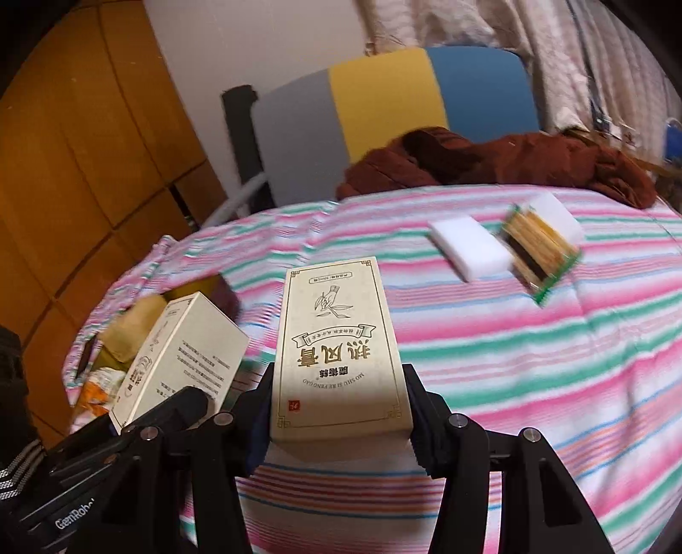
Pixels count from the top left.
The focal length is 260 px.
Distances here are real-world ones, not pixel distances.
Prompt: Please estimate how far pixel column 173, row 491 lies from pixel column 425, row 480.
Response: I get 14.3 centimeters.

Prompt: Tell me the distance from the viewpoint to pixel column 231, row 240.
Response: Looks like 48.1 centimeters.

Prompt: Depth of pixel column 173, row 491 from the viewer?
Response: It's about 4.9 centimeters away.

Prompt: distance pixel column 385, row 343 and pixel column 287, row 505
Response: They're about 14.1 centimeters apart.

